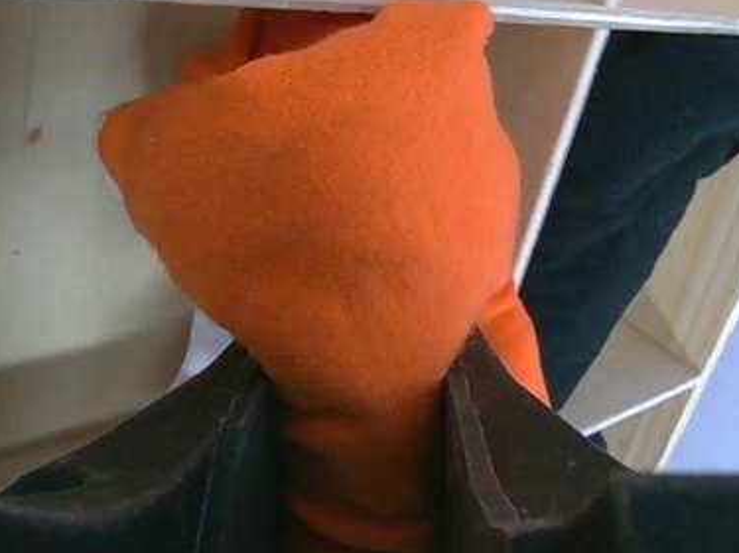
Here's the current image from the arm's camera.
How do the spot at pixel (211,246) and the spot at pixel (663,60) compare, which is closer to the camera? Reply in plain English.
Looks like the spot at pixel (211,246).
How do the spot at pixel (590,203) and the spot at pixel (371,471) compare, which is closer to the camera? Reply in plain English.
Looks like the spot at pixel (371,471).
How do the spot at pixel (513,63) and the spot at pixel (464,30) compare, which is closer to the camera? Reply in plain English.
Looks like the spot at pixel (464,30).
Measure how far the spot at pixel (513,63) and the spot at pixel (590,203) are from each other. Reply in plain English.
It comes to 3.2 cm.
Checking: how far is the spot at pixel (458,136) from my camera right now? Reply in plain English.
Close to 10.2 cm.
